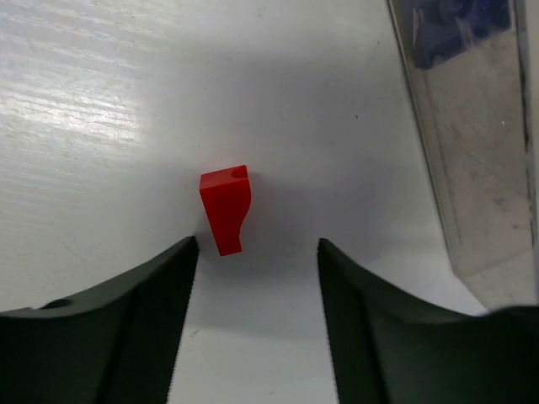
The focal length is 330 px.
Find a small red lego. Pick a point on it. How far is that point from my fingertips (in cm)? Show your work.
Where the fingertips would meet: at (255, 243), depth ≈ 14.9 cm
Small red lego: at (226, 209), depth ≈ 12.8 cm
Ahead = object depth - fingertip depth = 12.8 - 14.9 = -2.1 cm
Right of the fingertips ≈ -1.0 cm
Down from the fingertips ≈ -1.6 cm
Distance = √(ahead² + right² + down²) = √((-2.1)² + (-1.0)² + (-1.6)²) = 2.8 cm
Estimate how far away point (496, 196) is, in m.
0.155
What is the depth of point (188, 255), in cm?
13.4
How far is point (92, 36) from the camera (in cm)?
10.7
